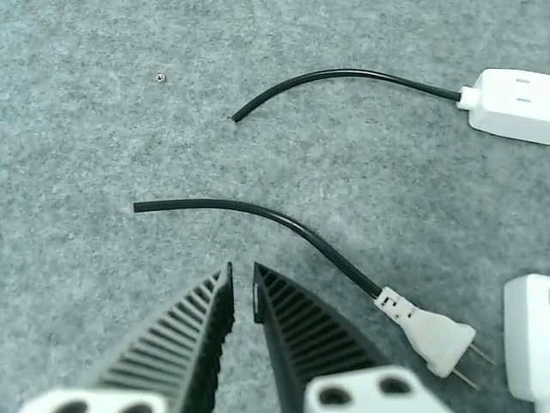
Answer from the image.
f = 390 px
Guess how far the point at 95,185 is from the lens. [centimeters]
17.3 centimeters

What distance is the point at 410,120 from the camera at? [centimeters]
18.1 centimeters

Which of the point at 250,236 and the point at 443,23 is at the front, depth-wise?
the point at 250,236

For this image, determine the depth of the point at 195,157. [centimeters]
17.6 centimeters

Say whether the point at 113,134 is located less than 40 centimeters from the camera that shot this.
yes

What's the distance from my viewpoint to the point at 45,188? [centimeters]
17.3 centimeters

